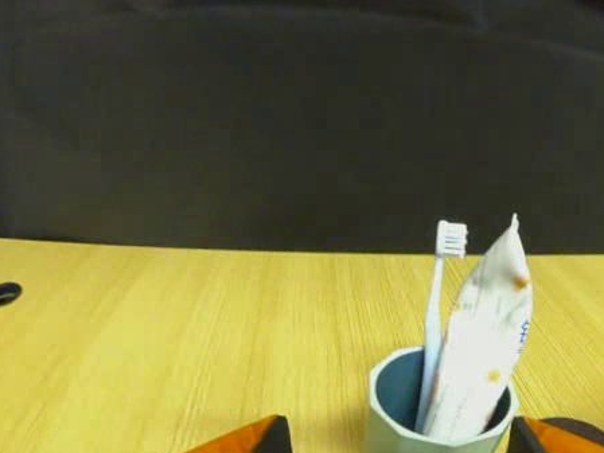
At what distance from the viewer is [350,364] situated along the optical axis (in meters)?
0.372

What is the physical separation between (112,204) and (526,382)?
551 millimetres

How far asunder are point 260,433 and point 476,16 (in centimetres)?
45.4

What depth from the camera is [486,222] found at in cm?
52.3

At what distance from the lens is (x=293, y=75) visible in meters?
0.435

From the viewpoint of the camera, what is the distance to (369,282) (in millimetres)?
498

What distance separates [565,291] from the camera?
48.1 cm

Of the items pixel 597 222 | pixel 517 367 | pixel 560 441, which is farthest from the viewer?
pixel 597 222

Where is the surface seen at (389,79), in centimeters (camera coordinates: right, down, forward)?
(8.6, -17.7, 42.4)

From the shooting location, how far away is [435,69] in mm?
414

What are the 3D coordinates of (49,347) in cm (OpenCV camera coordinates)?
(-28.2, 14.0, 39.2)

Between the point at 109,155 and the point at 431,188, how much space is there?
407mm

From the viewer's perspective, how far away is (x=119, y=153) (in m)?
0.505

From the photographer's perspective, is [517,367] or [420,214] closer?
[517,367]

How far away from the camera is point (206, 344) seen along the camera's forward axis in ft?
1.324

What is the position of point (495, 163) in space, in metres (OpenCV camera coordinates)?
(0.229, -0.089, 0.473)

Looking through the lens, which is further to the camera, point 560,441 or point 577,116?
point 577,116

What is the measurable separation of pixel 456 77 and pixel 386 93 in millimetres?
79

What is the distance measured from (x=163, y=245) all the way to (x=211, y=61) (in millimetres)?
286

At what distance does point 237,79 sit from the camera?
44.2cm

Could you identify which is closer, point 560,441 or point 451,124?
point 560,441

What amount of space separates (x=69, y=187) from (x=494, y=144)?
559 mm

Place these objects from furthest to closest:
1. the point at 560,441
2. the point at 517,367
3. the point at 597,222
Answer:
the point at 597,222 > the point at 517,367 > the point at 560,441
